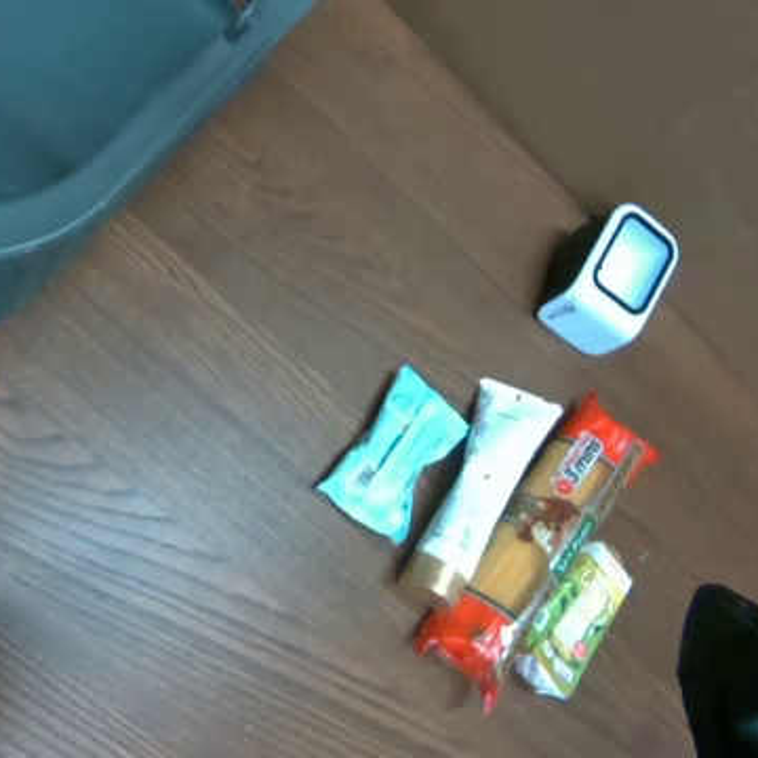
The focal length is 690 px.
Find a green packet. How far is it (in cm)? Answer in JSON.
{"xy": [571, 622], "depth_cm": 58.6}
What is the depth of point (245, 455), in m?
0.520
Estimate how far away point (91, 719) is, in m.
0.437
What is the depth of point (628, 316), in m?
0.653
